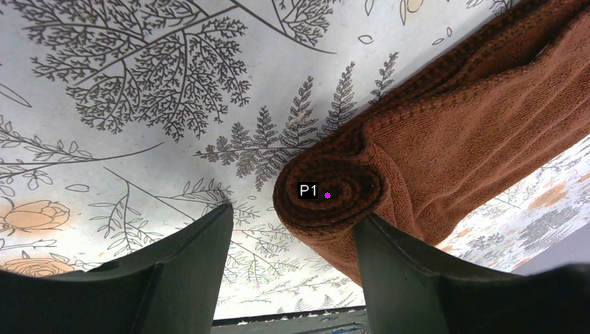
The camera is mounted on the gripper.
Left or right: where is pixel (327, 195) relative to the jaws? right
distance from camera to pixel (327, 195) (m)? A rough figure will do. ~0.13 m
